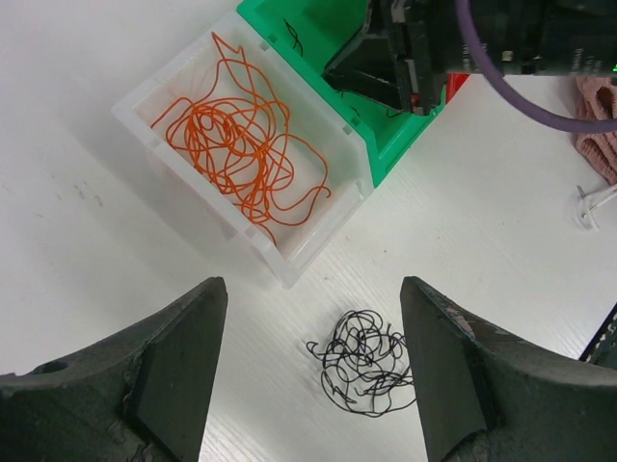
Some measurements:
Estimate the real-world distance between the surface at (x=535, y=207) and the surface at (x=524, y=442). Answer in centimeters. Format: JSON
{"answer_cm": 46.8}
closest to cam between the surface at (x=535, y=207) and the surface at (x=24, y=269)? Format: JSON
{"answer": "surface at (x=24, y=269)"}
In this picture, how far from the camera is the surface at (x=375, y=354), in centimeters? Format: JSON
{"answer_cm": 38.8}
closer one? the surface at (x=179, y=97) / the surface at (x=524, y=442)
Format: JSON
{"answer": "surface at (x=524, y=442)"}
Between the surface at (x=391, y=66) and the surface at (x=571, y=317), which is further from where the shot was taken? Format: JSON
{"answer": "surface at (x=571, y=317)"}
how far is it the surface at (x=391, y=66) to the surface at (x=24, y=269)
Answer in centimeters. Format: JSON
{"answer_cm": 31.0}
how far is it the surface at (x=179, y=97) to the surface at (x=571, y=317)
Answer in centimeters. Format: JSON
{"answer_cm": 46.6}
